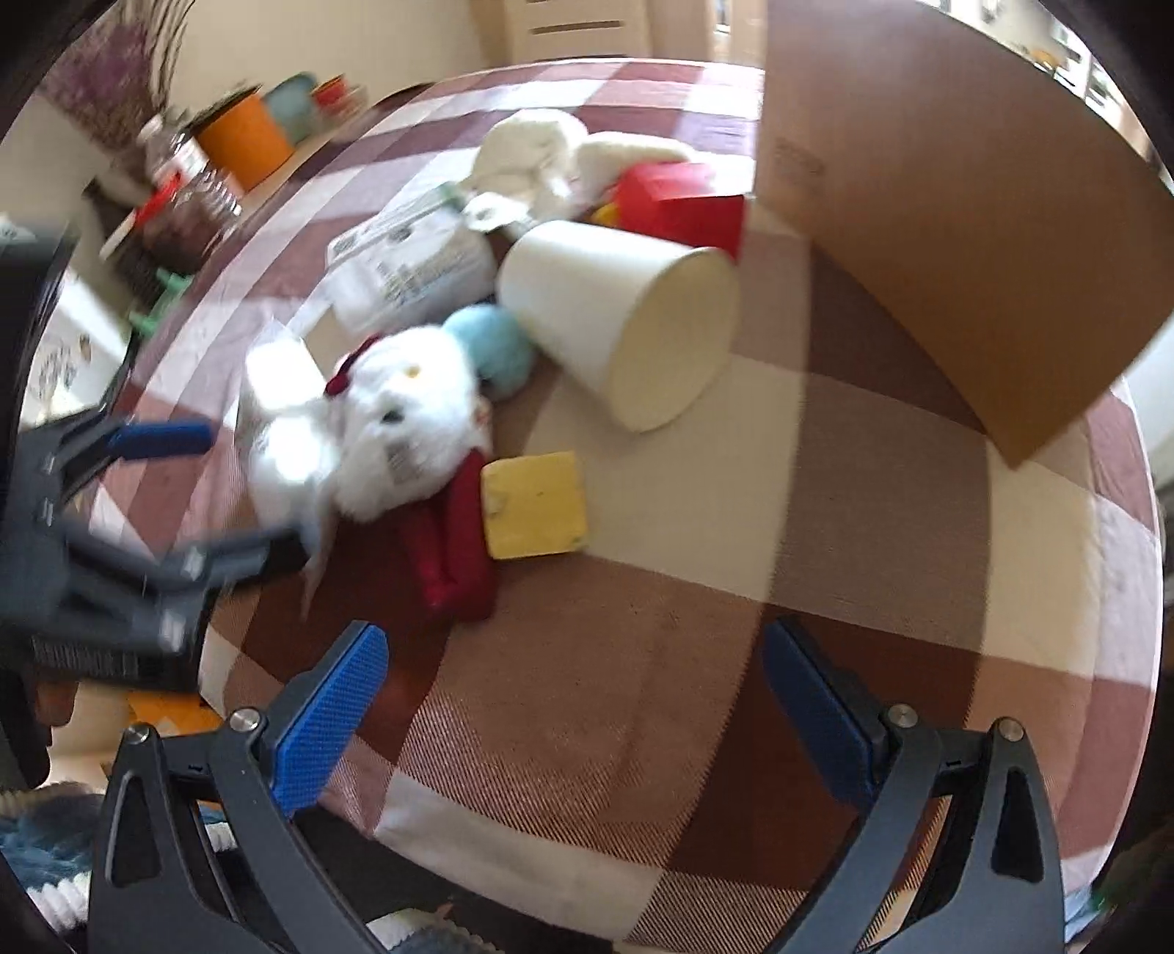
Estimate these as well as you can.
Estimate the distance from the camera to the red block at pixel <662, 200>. Around 6.7 inches.
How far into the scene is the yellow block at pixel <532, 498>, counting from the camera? Around 6.1 inches.
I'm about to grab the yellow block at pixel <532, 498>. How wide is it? Around 1.4 inches.
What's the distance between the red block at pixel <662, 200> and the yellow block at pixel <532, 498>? Around 5.7 inches.
